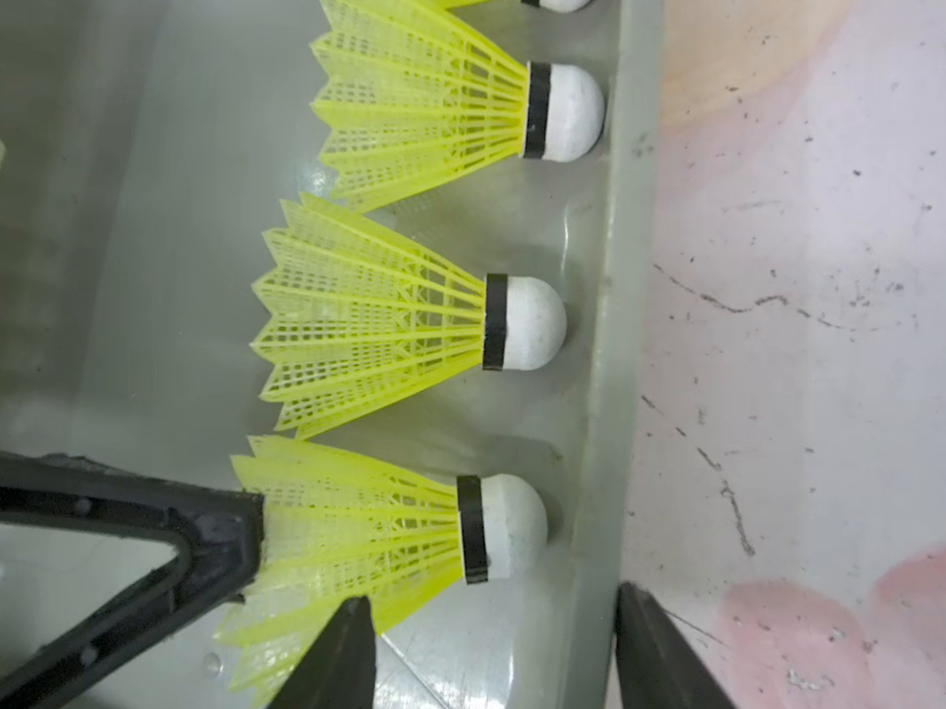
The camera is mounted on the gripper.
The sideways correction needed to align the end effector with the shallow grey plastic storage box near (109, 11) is 16.9 cm to the left.
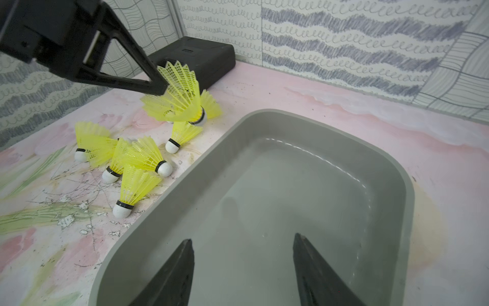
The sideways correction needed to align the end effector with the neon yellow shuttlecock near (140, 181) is 16.8 cm to the left.
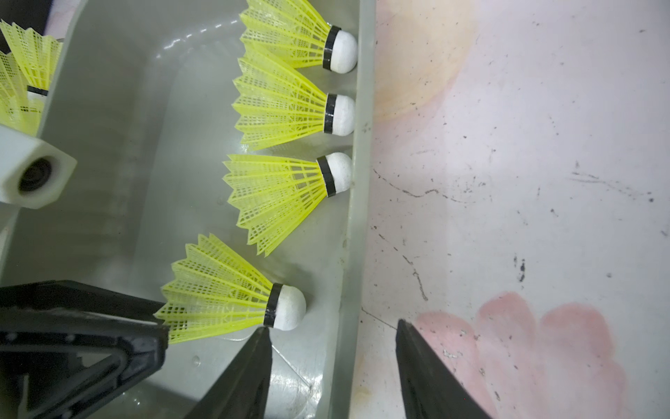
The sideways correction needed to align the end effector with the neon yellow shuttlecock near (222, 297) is 6.6 cm to the left.
